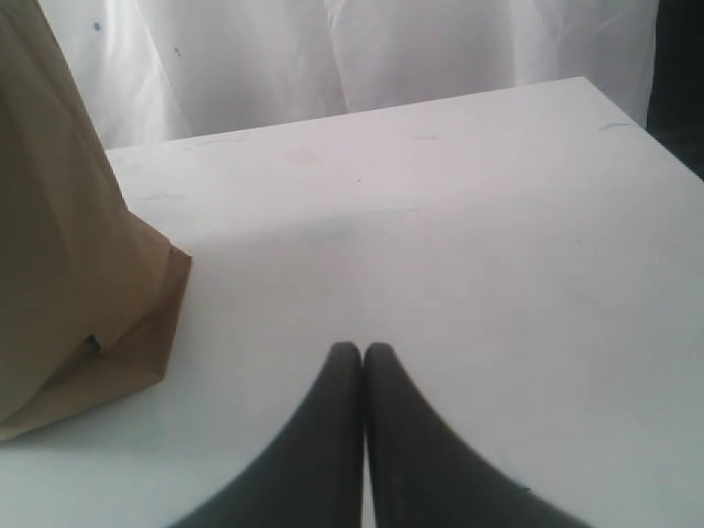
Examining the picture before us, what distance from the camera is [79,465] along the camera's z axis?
0.337 metres

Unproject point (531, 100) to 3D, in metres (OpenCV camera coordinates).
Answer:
(0.237, -0.181, 0.717)

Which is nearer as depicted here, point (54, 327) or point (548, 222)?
point (54, 327)

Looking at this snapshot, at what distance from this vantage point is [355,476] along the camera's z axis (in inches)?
2.77

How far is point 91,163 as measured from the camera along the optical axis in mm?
350

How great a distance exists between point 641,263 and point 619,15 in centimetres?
46.9

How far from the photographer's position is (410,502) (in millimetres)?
63

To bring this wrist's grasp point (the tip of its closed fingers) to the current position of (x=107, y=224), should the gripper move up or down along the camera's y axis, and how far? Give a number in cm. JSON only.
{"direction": "up", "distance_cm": 4.1}

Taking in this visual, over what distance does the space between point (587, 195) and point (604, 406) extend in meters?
0.244

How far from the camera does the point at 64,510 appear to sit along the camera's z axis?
1.025 ft

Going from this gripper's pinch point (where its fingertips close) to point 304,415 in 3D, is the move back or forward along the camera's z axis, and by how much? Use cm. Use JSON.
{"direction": "back", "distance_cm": 3.7}

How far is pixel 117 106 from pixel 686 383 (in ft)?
2.636

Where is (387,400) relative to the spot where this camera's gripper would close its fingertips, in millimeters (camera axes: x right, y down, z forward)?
(7, -5, -30)

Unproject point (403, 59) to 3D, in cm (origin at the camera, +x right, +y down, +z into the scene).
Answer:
(7.4, -25.6, 78.0)

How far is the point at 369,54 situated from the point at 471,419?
23.21 inches

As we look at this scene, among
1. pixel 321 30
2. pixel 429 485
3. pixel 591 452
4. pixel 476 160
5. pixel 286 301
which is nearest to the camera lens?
pixel 429 485

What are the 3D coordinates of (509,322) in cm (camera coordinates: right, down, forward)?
(11.1, 5.9, 38.0)

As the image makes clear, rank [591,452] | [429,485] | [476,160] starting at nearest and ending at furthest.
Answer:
1. [429,485]
2. [591,452]
3. [476,160]

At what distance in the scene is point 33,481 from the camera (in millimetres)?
332

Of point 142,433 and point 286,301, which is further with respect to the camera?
point 286,301

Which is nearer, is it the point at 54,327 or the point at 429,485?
the point at 429,485

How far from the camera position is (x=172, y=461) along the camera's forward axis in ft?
1.079

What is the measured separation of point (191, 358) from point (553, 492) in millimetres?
257

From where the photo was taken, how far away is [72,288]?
13.41 inches

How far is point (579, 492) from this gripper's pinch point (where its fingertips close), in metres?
0.213

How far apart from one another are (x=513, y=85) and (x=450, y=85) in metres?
0.089

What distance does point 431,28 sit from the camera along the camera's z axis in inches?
29.59
